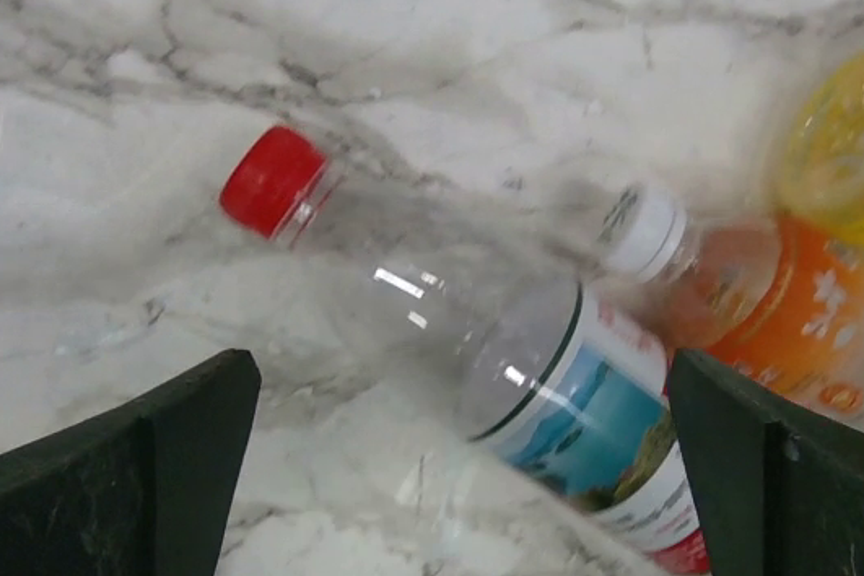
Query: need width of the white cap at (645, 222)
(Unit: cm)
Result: 2.4 cm
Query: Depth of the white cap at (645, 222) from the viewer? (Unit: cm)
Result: 21.9 cm
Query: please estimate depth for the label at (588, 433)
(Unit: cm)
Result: 20.5 cm
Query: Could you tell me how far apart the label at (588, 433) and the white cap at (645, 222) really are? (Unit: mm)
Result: 67 mm
